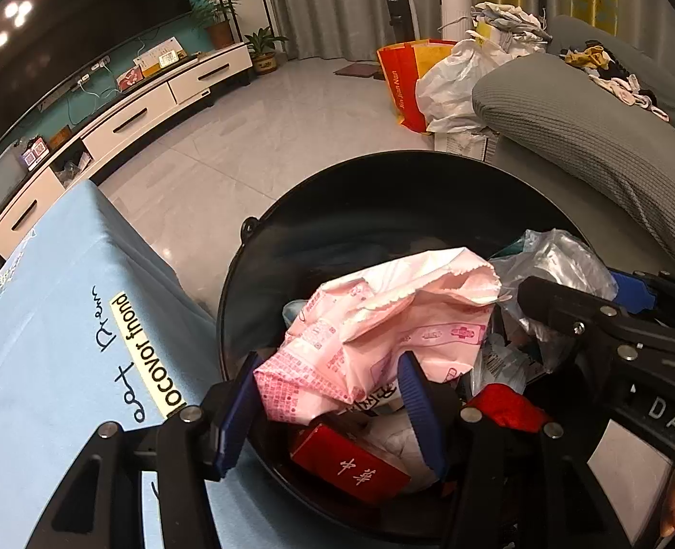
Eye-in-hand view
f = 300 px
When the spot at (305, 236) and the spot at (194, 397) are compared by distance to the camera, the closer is the spot at (194, 397).
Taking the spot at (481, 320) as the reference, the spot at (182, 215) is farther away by 30.8 inches.
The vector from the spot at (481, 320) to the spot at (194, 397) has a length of 5.4 inches.
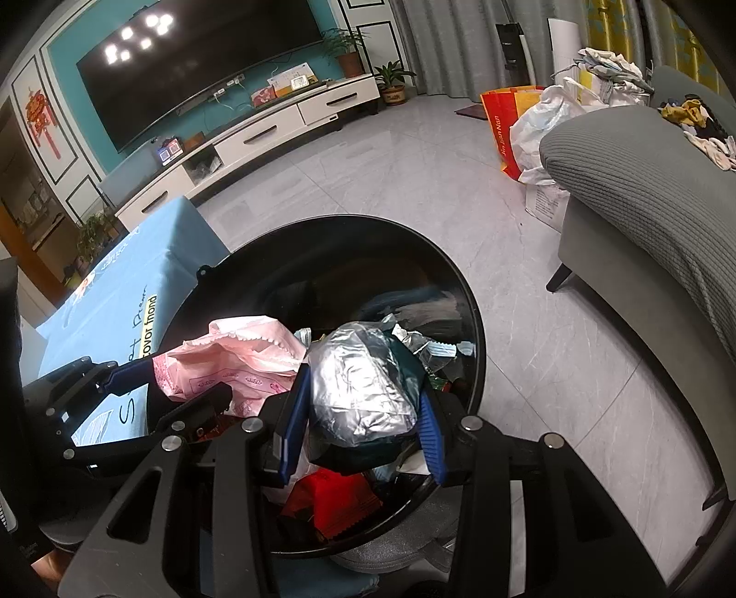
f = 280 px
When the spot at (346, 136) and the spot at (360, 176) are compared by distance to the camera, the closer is the spot at (360, 176).
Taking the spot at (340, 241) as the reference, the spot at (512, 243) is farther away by 19.4 inches.
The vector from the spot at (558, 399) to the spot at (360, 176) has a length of 44.1 inches.
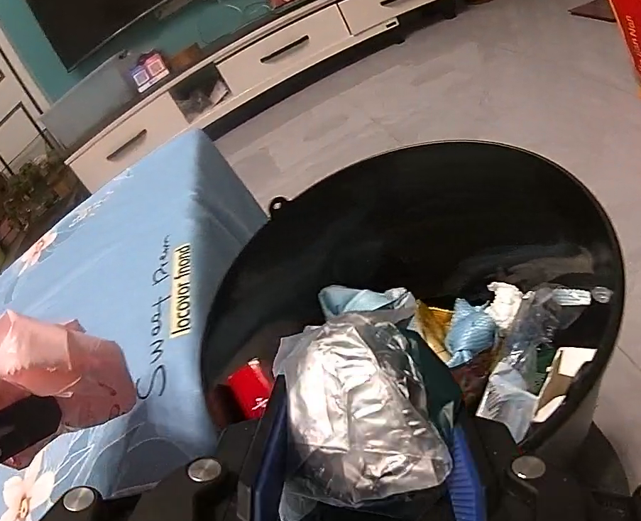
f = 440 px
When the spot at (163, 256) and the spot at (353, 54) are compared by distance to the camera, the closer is the spot at (163, 256).
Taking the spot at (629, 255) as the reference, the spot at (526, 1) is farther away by 45.4 inches.
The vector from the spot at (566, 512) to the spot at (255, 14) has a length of 89.7 inches.
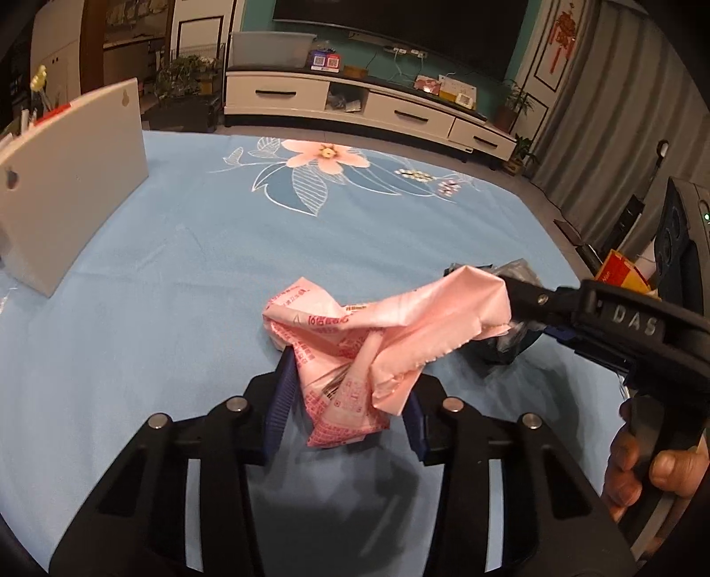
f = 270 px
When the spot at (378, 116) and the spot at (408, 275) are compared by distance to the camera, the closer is the spot at (408, 275).
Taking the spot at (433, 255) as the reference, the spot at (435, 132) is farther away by 51.1 inches.
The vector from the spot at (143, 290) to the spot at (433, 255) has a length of 9.0 inches.
